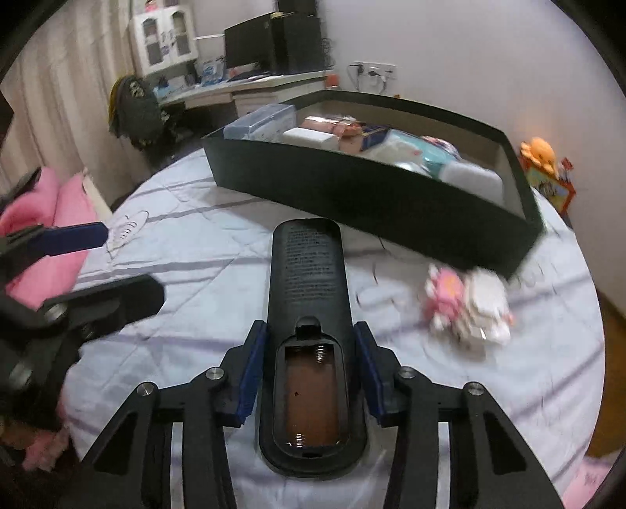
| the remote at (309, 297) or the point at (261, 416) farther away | the remote at (309, 297) |
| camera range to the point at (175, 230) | 18.7 centimeters |
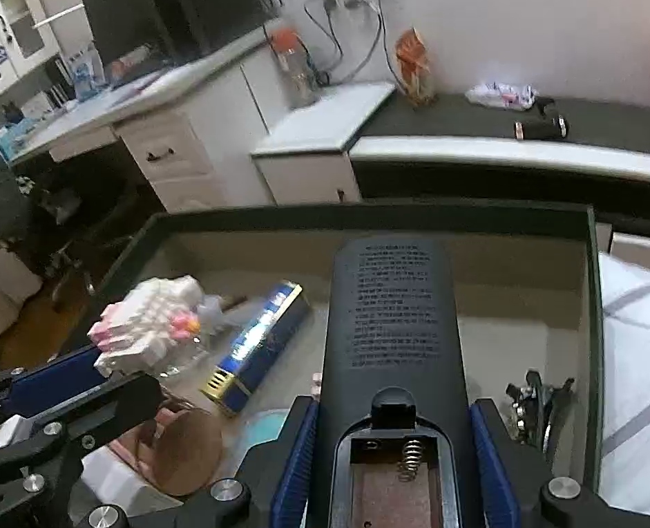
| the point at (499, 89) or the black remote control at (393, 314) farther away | the point at (499, 89) |
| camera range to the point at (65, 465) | 9.6 centimeters |
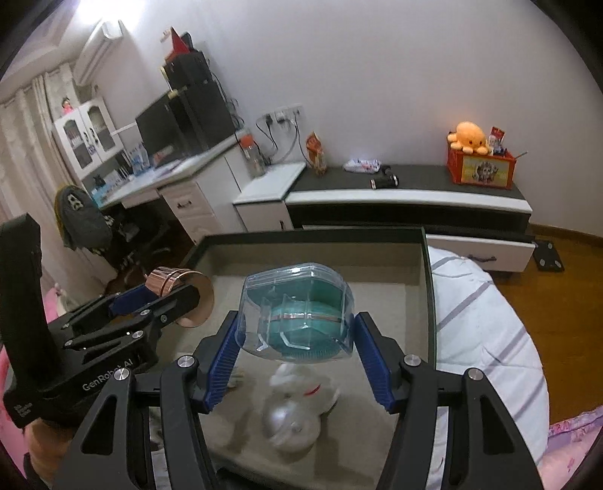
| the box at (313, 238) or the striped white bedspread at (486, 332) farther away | the box |
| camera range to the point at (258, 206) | 114.2 centimeters |
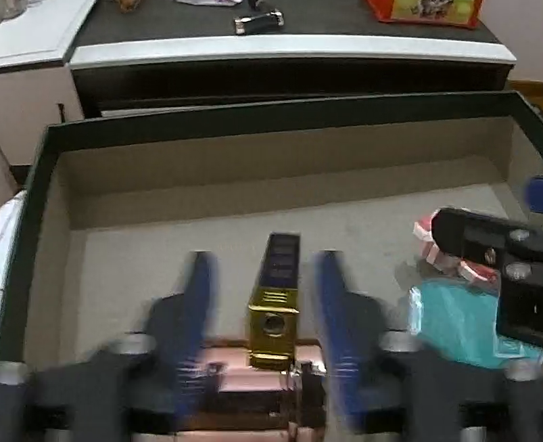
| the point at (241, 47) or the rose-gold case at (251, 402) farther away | the point at (241, 47) |
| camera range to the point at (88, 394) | 6.7 centimeters |
